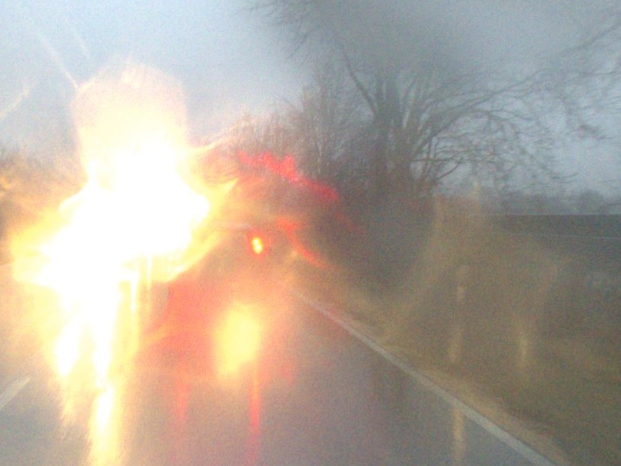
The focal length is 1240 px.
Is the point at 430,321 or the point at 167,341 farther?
the point at 167,341

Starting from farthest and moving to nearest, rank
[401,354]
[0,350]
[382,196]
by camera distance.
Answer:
[382,196] > [401,354] > [0,350]

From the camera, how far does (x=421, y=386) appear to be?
13600 mm

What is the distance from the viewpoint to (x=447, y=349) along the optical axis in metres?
14.0

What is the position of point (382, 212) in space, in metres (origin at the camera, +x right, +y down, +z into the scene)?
(2.12, -0.57, 37.12)

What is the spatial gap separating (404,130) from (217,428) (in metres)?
13.9

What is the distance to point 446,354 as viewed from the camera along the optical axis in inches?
549

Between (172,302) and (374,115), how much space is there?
19.4 metres

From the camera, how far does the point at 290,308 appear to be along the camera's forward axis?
18.5 metres

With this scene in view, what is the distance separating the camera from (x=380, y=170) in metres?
37.0

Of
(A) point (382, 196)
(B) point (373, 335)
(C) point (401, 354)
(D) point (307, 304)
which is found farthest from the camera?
(A) point (382, 196)

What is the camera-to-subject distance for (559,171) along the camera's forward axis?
27755 mm

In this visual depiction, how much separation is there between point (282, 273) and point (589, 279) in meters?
6.36

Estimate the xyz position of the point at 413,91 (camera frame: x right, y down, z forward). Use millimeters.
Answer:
(2512, -3307, 30742)

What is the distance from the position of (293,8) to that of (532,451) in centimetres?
2384

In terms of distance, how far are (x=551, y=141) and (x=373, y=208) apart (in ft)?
33.6

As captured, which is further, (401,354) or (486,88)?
(486,88)

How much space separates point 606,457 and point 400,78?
22.9 m

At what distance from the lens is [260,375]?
18.4 meters

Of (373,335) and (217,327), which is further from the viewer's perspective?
(217,327)

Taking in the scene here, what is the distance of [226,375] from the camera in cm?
1841

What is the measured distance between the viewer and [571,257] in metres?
22.1

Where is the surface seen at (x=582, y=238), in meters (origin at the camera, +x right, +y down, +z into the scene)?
(4.66, 0.09, 21.71)
